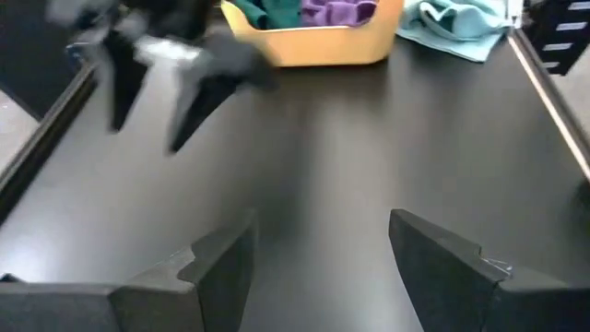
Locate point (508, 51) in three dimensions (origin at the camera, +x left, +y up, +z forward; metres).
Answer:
(-0.338, 0.189, 0.474)

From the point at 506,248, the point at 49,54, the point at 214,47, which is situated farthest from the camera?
the point at 49,54

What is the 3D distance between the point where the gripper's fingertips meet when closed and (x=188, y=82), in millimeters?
163

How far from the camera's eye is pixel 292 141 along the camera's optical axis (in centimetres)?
40.8

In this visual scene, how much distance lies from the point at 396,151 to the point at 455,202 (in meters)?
0.092

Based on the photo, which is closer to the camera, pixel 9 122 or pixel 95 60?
pixel 95 60

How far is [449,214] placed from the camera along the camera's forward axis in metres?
0.324

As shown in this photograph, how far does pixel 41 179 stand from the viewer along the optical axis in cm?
42.0

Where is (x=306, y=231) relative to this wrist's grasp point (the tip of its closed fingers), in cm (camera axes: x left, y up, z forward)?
(0.0, -5.1, 22.2)

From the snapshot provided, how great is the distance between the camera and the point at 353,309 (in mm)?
280

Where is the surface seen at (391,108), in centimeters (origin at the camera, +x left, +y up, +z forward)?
(-13.4, 8.6, 42.5)

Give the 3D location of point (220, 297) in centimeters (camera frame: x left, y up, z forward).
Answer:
(1.8, -3.0, 6.9)

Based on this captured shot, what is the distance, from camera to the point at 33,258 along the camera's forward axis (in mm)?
349

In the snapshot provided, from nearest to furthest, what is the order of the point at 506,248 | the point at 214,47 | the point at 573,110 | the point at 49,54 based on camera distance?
1. the point at 214,47
2. the point at 506,248
3. the point at 573,110
4. the point at 49,54

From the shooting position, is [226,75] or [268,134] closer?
[226,75]

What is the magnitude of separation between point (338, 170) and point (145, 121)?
0.313m

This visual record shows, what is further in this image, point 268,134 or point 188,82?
point 268,134

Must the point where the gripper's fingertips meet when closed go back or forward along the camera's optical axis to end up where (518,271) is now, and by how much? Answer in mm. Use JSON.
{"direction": "back", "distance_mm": 47}

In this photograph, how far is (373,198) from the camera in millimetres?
345

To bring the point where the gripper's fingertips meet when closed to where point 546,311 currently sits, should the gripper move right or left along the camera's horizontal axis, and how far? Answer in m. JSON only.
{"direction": "right", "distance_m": 0.029}

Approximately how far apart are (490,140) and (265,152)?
289 mm

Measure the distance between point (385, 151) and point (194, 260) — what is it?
346 millimetres

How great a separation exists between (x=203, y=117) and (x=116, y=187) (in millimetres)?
234

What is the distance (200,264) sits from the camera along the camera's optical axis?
2.55 inches

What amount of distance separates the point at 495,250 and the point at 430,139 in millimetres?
151

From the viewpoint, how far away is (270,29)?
17.71 inches

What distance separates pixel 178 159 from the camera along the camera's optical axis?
0.412 metres
